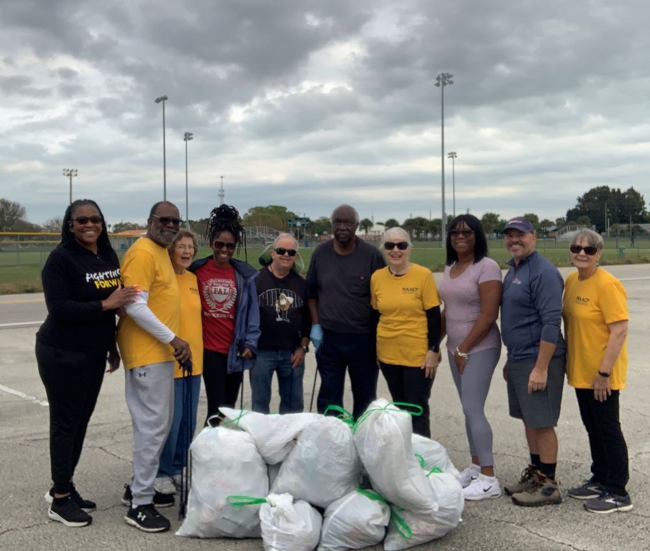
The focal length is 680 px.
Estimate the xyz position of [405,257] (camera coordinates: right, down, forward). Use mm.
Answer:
(563, -125, 4762)

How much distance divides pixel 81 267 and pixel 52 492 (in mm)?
1379

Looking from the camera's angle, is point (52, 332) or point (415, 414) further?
point (415, 414)

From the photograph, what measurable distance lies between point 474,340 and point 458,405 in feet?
8.38

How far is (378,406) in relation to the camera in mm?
3600

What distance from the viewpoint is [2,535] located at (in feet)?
12.4

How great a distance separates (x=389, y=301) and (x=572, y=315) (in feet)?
3.94

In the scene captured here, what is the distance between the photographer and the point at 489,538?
3.74m

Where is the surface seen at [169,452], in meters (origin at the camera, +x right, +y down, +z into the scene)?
(-1.01, 1.16, 4.44)

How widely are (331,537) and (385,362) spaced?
1.50 metres

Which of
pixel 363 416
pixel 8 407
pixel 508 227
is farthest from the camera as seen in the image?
pixel 8 407

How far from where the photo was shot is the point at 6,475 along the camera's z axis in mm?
4758

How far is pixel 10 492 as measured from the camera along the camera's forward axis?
446cm

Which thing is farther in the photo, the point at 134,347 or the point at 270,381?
the point at 270,381

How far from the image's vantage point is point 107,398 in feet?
23.2

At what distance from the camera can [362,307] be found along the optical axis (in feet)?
16.3

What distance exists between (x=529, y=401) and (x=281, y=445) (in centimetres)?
162

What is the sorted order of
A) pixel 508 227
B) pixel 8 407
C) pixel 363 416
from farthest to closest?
pixel 8 407
pixel 508 227
pixel 363 416

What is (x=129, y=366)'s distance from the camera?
3.96 m

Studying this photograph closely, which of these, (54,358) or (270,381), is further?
(270,381)

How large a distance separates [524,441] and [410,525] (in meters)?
2.24

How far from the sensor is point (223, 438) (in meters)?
3.72

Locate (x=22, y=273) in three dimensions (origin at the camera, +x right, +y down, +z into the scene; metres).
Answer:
(-14.03, -0.11, 31.50)
